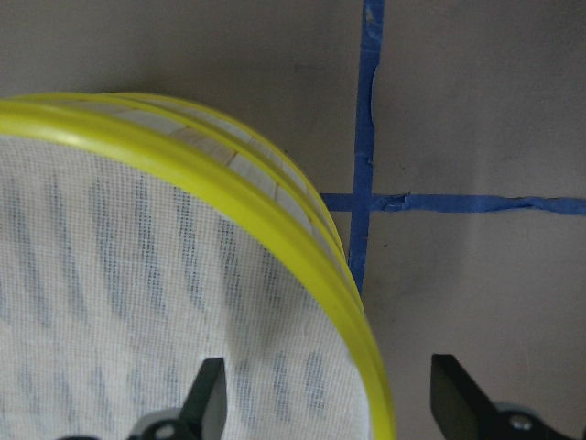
estimated 3D distance, the surface at (314, 197) to the surface at (287, 259) = 10.5cm
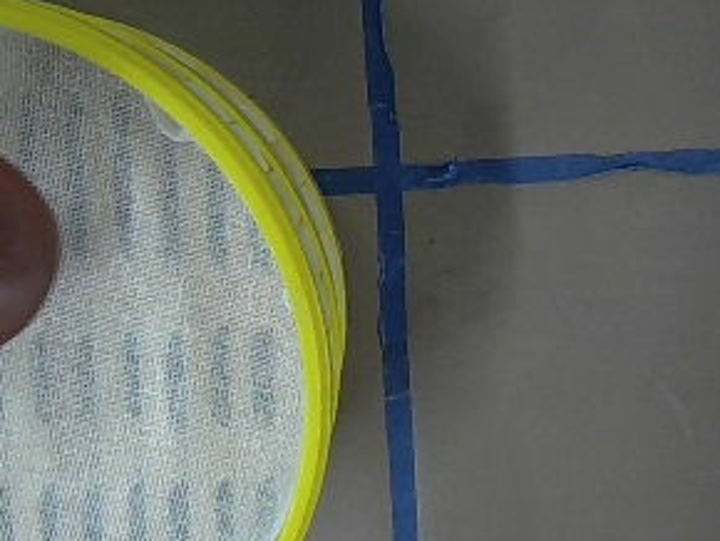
estimated 3D distance, the surface at (6, 375) to the surface at (65, 179) = 6.4cm
